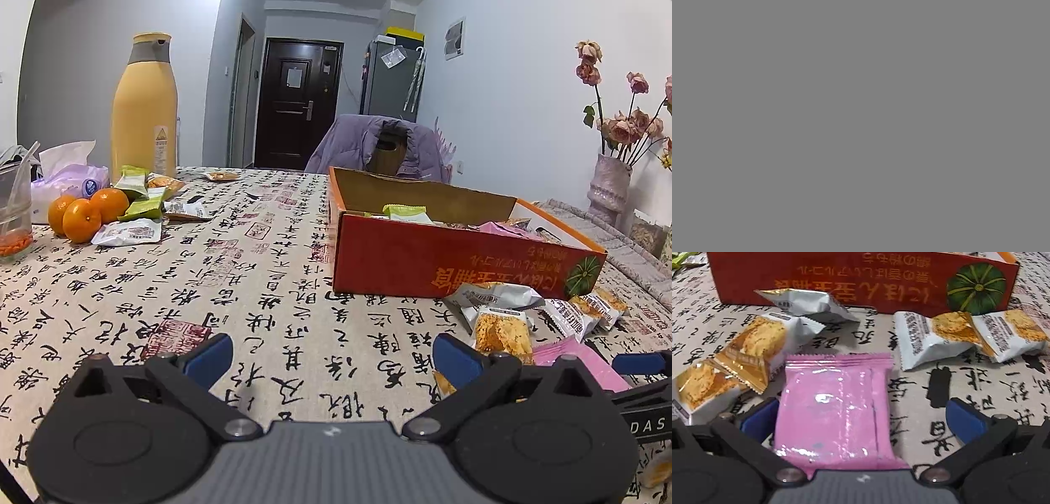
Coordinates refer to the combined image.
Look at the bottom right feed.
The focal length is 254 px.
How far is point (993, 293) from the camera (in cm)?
21.3
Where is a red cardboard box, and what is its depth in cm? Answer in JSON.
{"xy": [829, 280], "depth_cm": 23.0}
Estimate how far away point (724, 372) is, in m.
0.16
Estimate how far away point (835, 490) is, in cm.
5.1
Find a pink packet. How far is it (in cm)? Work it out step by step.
Position in the image: (829, 408)
Opposite edges: (776, 417), (889, 408)
Span in pixels = √((889 - 776)² + (417 - 408)²) = 113 px
Real span ≈ 5.7 cm
Distance from the camera = focal length × real span / span in pixels = 254 × 5.7 / 113 = 12.8 cm
